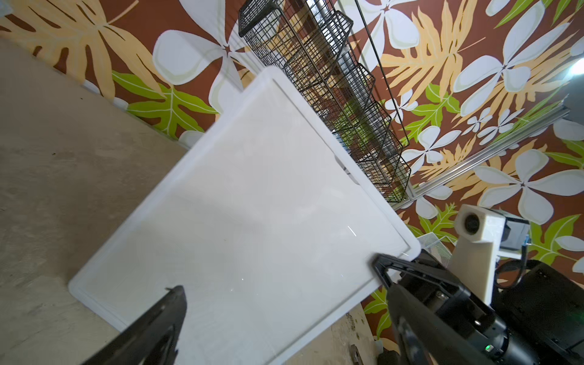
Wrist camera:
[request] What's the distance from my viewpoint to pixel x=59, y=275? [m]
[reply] Approximately 0.220 m
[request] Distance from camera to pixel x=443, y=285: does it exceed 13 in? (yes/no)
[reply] No
